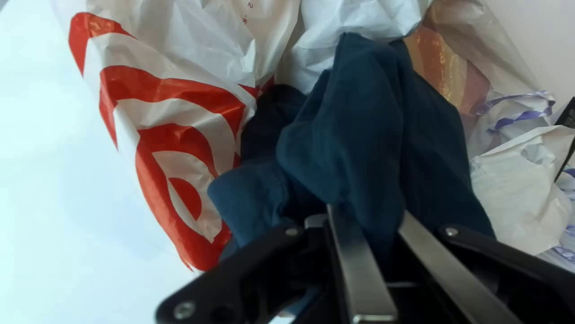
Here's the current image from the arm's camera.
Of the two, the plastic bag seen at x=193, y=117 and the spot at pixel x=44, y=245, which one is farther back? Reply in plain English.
The spot at pixel x=44, y=245 is further away.
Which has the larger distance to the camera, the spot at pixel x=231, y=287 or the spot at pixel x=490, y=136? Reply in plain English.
The spot at pixel x=490, y=136 is the farther one.
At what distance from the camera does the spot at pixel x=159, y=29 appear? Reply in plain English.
243 mm from the camera.
